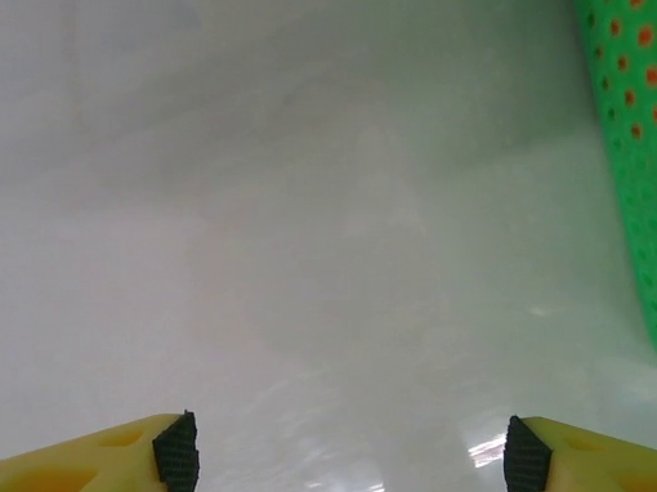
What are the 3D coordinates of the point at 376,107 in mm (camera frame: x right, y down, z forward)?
(13, -37, 135)

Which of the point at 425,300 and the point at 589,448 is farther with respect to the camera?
the point at 425,300

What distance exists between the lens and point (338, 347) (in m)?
0.146

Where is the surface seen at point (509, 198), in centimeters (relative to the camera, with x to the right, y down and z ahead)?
(5.1, -1.3, 14.1)

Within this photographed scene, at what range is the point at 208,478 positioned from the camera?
0.496 ft

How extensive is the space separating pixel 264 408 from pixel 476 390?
6.4 centimetres

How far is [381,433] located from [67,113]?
12.4 cm

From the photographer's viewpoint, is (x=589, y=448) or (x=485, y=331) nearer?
(x=589, y=448)

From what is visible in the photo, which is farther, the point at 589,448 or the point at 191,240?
the point at 191,240

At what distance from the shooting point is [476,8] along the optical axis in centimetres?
13.2

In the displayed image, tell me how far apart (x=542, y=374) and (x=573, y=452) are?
84 mm

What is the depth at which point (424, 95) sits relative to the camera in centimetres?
13.5

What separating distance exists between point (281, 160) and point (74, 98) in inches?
2.14

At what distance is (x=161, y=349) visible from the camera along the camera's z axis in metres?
0.143

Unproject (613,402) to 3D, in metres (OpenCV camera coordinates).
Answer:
(0.090, 0.049, 0.154)

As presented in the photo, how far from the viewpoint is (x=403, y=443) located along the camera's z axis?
153 millimetres

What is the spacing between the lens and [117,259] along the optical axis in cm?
13.8

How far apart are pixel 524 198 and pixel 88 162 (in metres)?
0.118

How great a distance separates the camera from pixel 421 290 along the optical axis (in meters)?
0.144

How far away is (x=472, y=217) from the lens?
141mm

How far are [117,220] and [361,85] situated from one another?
0.074 m
